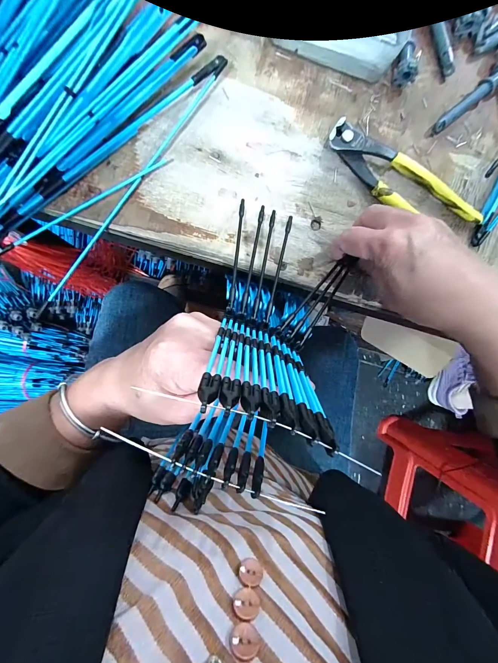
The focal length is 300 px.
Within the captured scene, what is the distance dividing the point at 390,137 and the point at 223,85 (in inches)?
6.42

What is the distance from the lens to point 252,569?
0.496 feet

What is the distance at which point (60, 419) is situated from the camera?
0.204 meters

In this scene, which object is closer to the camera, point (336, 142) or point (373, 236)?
point (373, 236)

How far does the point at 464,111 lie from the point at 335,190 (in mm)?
156

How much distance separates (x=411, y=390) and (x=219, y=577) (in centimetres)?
114.0

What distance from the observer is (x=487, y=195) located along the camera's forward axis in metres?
0.302

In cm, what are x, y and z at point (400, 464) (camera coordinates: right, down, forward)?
(48.7, 43.0, 96.9)

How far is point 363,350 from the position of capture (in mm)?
1093

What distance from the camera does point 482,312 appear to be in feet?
0.594

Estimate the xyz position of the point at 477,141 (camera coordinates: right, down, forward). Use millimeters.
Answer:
(228, -190, 300)

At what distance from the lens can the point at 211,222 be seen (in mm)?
263

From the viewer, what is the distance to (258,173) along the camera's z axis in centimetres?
27.1

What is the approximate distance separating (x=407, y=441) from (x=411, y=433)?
0.045 meters

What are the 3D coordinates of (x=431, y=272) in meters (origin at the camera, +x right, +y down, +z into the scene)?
(0.116, -0.037, 0.191)

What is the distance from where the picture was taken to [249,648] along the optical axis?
0.124 metres

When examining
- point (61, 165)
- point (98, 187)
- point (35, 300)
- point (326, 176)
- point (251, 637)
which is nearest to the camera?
point (251, 637)

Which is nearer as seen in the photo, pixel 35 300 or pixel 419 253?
pixel 419 253

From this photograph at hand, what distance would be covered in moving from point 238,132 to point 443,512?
57.56 inches

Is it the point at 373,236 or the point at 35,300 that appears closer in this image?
the point at 373,236

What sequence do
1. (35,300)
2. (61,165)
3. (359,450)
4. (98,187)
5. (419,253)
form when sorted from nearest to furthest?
(419,253)
(61,165)
(98,187)
(35,300)
(359,450)

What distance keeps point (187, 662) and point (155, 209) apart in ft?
0.910

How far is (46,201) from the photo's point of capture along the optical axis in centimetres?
23.7
